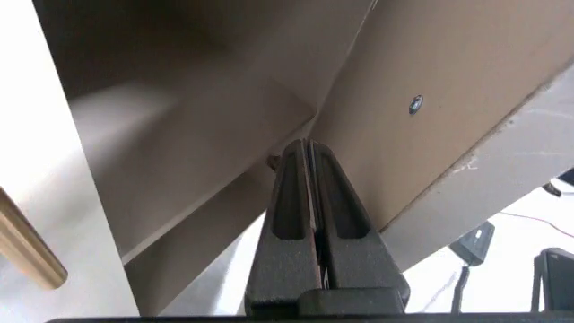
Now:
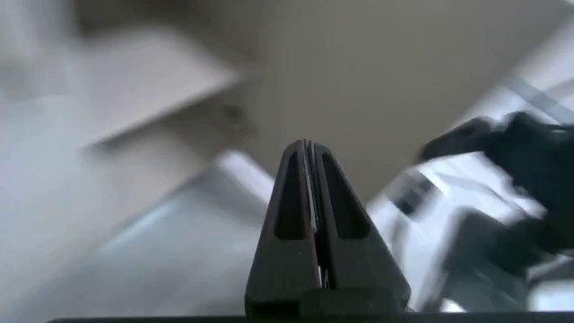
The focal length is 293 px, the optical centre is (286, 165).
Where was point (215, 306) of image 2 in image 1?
out of view
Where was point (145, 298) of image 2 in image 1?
out of view
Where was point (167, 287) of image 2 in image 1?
out of view
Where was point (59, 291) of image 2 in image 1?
out of view
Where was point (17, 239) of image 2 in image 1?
out of view
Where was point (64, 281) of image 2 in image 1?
out of view
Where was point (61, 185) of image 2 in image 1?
out of view
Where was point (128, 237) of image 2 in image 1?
out of view
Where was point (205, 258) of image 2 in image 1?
out of view
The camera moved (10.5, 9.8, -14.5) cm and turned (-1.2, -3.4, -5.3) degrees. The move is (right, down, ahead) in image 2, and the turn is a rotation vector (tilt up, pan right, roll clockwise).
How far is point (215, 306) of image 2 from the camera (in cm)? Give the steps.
Same point in image 1: out of view, so can't triangulate
Estimated depth ~ 70.6 cm
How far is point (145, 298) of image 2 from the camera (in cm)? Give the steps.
Same point in image 1: out of view, so can't triangulate
Estimated depth ~ 66.3 cm
